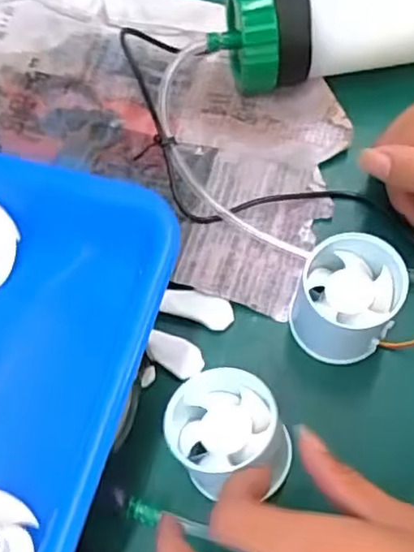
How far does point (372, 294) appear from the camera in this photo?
30.7 centimetres

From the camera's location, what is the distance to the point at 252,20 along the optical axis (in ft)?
1.181

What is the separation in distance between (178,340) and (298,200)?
113 millimetres

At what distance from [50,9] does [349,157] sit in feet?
0.742

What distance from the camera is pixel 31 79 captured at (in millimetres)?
417

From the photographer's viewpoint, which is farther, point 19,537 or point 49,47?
point 49,47

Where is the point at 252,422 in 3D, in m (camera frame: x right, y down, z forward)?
(0.021, 0.069, 0.276)

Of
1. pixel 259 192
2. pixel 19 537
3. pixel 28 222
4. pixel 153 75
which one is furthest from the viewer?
pixel 153 75

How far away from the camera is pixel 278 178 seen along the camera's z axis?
381mm

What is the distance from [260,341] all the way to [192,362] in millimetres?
41

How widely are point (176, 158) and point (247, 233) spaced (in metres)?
0.062

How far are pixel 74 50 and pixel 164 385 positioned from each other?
9.47 inches

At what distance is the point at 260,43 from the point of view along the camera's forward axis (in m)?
0.364

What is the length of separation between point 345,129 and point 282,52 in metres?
0.059

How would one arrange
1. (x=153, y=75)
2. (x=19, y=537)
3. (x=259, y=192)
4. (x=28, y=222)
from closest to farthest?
(x=19, y=537) < (x=28, y=222) < (x=259, y=192) < (x=153, y=75)

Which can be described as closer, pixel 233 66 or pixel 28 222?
pixel 28 222

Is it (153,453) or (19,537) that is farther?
(153,453)

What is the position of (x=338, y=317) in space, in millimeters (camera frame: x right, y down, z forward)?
(67, 22, 304)

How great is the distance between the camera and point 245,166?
38.4cm

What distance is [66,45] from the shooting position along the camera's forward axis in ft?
1.416

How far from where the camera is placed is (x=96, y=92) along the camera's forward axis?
1.350 feet

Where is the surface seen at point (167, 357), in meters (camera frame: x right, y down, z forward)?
(-0.022, 0.046, 0.331)

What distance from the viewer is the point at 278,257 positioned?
356 mm
